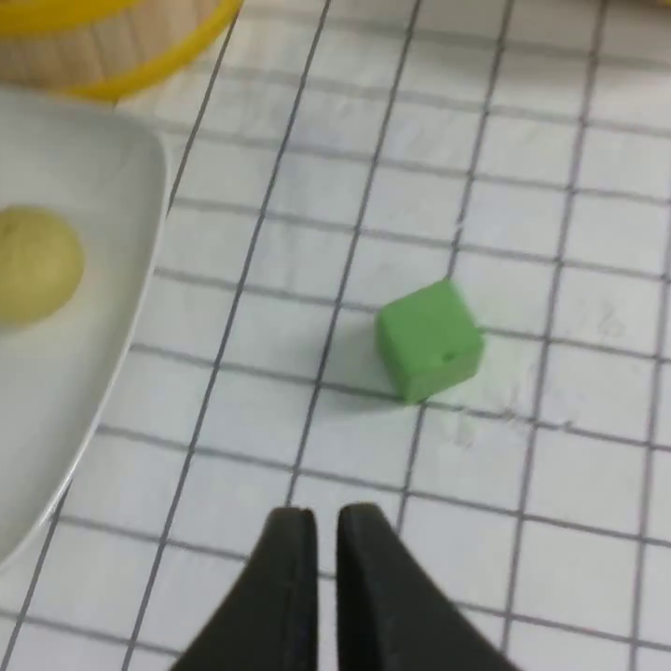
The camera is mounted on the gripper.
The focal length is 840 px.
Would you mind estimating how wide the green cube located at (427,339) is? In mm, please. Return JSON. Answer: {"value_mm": 42}
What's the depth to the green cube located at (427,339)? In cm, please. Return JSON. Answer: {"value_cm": 33.4}
